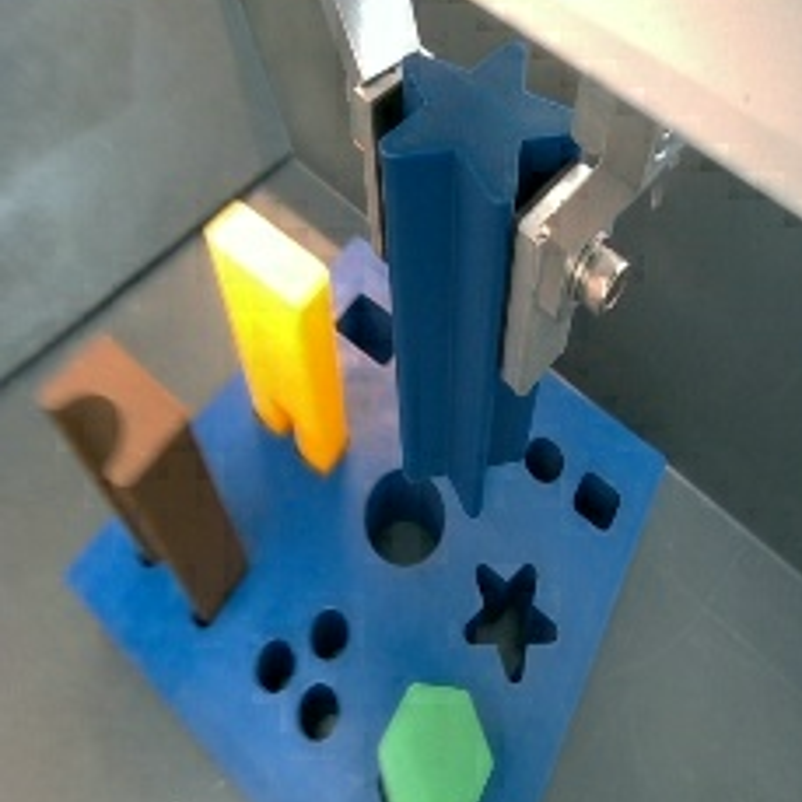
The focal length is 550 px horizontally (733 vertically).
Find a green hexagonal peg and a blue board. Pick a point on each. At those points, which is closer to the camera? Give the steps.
Green hexagonal peg: at (436, 754), depth: about 19.4 cm
Blue board: at (306, 541), depth: about 28.0 cm
Compare the depths: 19.4 < 28.0
Closer: green hexagonal peg
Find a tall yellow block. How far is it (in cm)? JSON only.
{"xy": [274, 295], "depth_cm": 22.2}
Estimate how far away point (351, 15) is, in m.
0.125
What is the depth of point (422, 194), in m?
0.120
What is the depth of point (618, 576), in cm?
28.2
